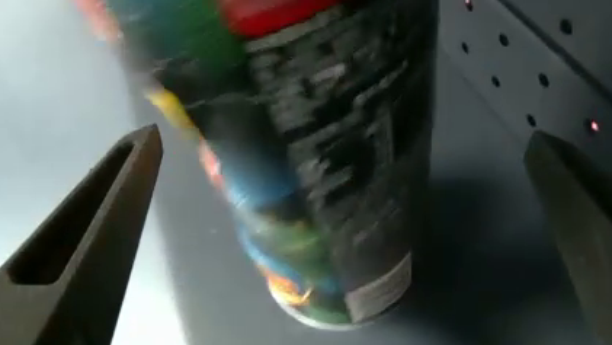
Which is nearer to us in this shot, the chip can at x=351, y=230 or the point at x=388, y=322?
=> Pretty sure it's the chip can at x=351, y=230.
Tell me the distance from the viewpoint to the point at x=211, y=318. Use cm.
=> That's 21.3 cm.
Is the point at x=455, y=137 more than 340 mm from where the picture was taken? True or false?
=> False
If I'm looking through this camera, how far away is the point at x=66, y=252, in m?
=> Its depth is about 0.088 m.
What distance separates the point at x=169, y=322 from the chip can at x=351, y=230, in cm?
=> Close to 12.8 cm.
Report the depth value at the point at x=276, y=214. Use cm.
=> The point at x=276, y=214 sits about 11.5 cm away.
